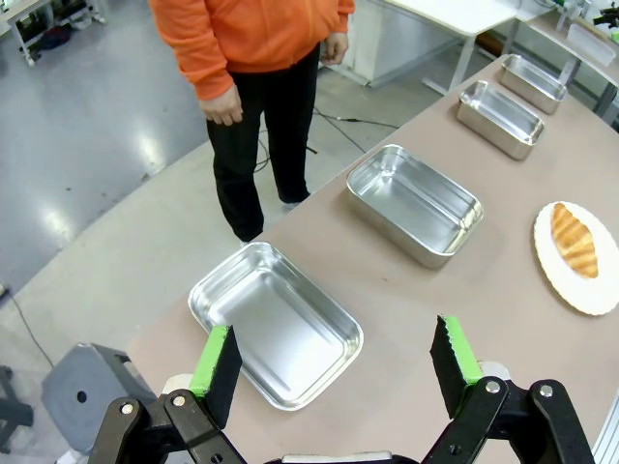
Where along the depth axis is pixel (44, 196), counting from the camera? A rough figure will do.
163 centimetres
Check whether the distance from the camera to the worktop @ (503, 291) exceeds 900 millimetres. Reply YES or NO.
NO
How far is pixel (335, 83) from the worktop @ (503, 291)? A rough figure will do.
204 centimetres
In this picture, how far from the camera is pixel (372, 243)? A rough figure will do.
50 centimetres
